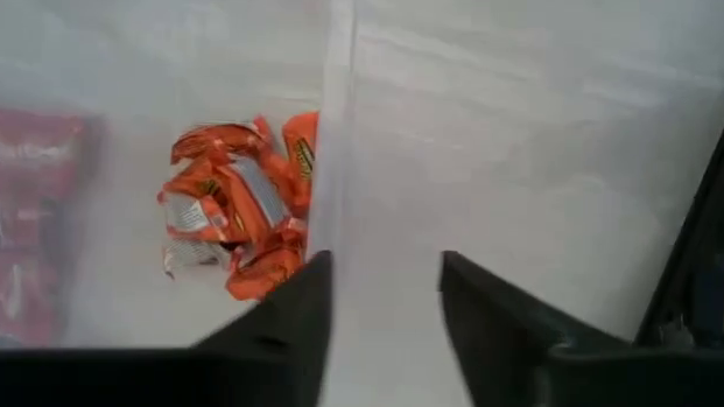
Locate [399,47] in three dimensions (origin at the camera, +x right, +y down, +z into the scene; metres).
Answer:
(0.028, -0.118, 0.284)

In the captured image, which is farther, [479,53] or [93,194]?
[93,194]

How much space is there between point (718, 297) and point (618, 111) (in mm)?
140

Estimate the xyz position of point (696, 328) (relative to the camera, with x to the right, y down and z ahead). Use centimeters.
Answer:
(22.2, 8.3, 25.0)

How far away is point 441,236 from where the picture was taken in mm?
291

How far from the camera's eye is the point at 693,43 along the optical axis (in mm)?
260

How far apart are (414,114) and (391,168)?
44mm

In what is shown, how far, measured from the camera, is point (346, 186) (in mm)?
297

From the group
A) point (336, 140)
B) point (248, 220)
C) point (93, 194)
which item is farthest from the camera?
point (93, 194)

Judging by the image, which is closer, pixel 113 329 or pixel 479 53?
pixel 479 53

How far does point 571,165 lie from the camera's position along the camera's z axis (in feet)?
0.903

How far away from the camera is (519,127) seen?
0.278 meters

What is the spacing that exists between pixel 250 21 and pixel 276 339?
29.9 cm

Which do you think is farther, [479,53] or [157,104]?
[157,104]

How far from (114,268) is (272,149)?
0.181 m

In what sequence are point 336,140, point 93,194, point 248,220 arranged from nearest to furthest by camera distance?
point 248,220
point 336,140
point 93,194

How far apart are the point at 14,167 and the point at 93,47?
12.9 cm

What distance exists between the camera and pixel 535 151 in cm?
27.8

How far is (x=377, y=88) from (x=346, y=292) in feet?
0.531

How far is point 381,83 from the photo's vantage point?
0.945ft

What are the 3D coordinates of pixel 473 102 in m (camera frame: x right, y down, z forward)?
(0.083, -0.075, 0.281)

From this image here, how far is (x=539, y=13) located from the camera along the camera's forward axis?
27.1cm

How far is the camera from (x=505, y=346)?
7.0 cm
